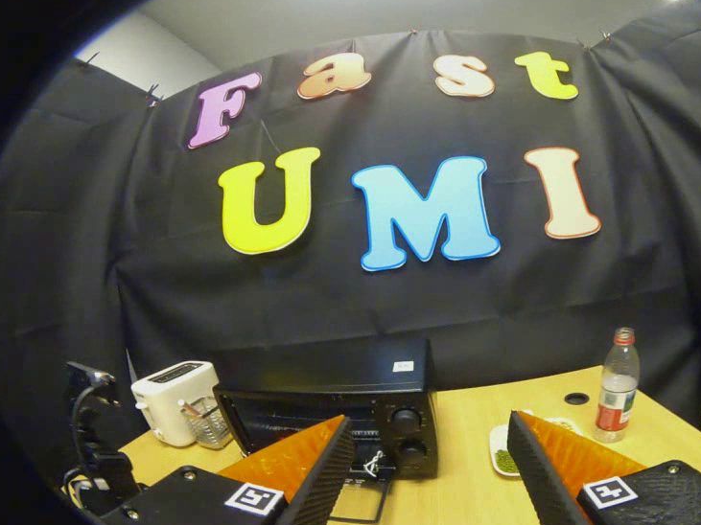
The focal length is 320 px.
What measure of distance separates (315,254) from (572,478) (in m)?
0.721

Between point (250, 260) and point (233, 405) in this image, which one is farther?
point (250, 260)

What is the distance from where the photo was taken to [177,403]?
0.496 meters

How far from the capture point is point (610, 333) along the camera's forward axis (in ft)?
1.731

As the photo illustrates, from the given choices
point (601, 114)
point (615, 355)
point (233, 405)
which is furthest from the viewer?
point (601, 114)

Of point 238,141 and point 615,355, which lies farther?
point 238,141

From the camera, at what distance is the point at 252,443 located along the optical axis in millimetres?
415

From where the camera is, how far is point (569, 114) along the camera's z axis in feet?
2.016

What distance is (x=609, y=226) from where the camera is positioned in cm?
55.7

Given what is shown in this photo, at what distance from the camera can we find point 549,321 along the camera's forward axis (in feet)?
1.913

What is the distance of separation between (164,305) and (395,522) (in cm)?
93.5

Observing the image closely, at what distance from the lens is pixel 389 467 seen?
13.49 inches

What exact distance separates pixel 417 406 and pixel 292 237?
560 mm

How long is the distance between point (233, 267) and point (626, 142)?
119.1 centimetres

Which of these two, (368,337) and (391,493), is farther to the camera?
(368,337)

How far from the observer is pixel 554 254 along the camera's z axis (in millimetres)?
596

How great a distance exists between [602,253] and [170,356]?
1.320 m

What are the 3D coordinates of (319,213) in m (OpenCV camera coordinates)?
(-0.079, -0.138, 0.757)

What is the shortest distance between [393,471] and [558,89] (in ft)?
3.681

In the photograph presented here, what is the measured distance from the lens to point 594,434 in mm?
295

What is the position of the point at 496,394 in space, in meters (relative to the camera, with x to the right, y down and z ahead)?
(0.302, 0.322, 0.550)

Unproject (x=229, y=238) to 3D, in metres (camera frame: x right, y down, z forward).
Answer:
(-0.341, -0.082, 0.815)

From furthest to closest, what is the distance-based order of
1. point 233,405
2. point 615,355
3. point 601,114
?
1. point 601,114
2. point 233,405
3. point 615,355
